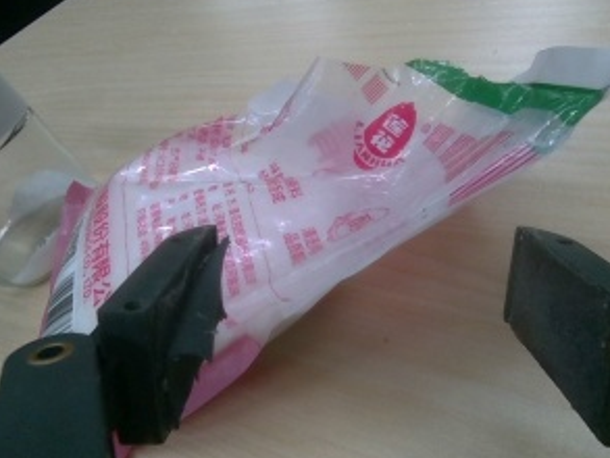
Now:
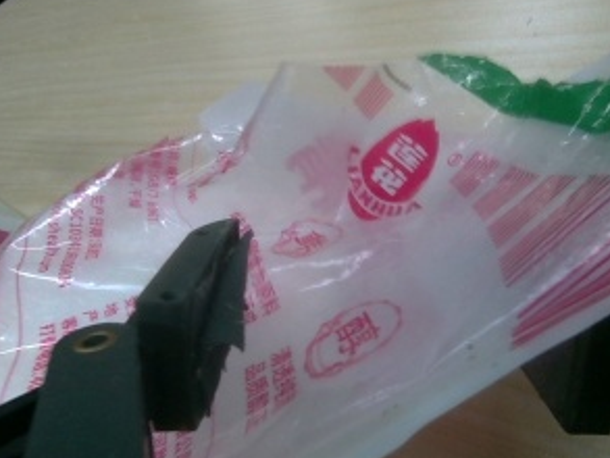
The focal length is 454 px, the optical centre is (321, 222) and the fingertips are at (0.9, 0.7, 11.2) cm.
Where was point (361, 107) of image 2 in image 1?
[365, 95]
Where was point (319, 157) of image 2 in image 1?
[335, 128]
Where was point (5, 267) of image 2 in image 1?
[114, 192]
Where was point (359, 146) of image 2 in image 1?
[363, 121]
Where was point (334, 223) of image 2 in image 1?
[343, 171]
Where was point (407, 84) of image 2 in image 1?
[397, 80]
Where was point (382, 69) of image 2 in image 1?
[381, 71]
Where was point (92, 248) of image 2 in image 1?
[171, 181]
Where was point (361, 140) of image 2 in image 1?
[364, 117]
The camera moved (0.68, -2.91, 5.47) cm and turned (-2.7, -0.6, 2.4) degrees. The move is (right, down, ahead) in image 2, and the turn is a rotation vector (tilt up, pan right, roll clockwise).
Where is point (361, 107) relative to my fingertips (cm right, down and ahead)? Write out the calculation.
In image 1: (365, 95)
Lens distortion: small
With the camera's turn undone = (365, 95) rotated by (2.7, 0.6, -2.4) degrees = (365, 70)
Parallax in y = 70 - 107 = -37 px
Pixels from centre = 70 - 222 = -152 px
Depth = (focal length * move down - pixels from centre * move ahead) / parallax = (454 * (-2.91) - (-152) * 5.47) / (-37) = (-1321.14 - (-831.44)) / (-37) = -489.7 / (-37) = 13.2 cm
Right of the camera = (x - centre x) * depth / focal length = (361 - 321) * 13.2 / 454 = 1.2 cm
Down from the camera = (y - centre y) * depth / focal length = (107 - 222) * 13.2 / 454 = -3.3 cm
From the fingertips = (right, down, depth) - fingertips = (1.2, -3.3, 13.2) - (0.9, 0.7, 11.2) = (0.3, -4.0, 2.0) cm
Between the fingers? no
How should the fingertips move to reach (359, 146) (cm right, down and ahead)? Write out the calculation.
In image 1: (363, 121)
Lens distortion: small
With the camera's turn undone = (363, 121) rotated by (2.7, 0.6, -2.4) degrees = (364, 96)
Parallax in y = 96 - 146 = -50 px
Pixels from centre = 96 - 222 = -126 px
Depth = (focal length * move down - pixels from centre * move ahead) / parallax = (454 * (-2.91) - (-126) * 5.47) / (-50) = (-1321.14 - (-689.22)) / (-50) = -631.92 / (-50) = 12.6 cm
Right of the camera = (x - centre x) * depth / focal length = (359 - 321) * 12.6 / 454 = 1.1 cm
Down from the camera = (y - centre y) * depth / focal length = (146 - 222) * 12.6 / 454 = -2.1 cm
From the fingertips = (right, down, depth) - fingertips = (1.1, -2.1, 12.6) - (0.9, 0.7, 11.2) = (0.2, -2.8, 1.4) cm
Between the fingers? no
